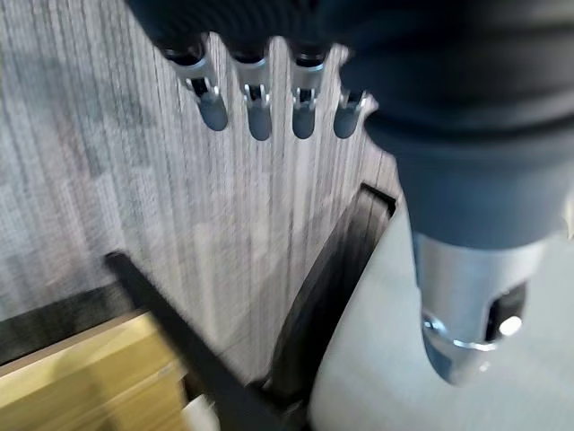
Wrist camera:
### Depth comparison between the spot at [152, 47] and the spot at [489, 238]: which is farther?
the spot at [152, 47]

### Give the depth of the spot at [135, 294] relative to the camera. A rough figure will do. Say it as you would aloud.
thirty-one centimetres

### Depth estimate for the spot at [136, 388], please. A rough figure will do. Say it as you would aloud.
thirty-four centimetres

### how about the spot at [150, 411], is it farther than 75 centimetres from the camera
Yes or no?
no

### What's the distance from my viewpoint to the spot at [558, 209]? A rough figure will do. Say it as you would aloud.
six centimetres

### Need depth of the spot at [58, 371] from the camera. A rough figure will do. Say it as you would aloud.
twenty-seven centimetres

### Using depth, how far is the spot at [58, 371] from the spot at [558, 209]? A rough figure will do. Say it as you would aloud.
thirty-seven centimetres

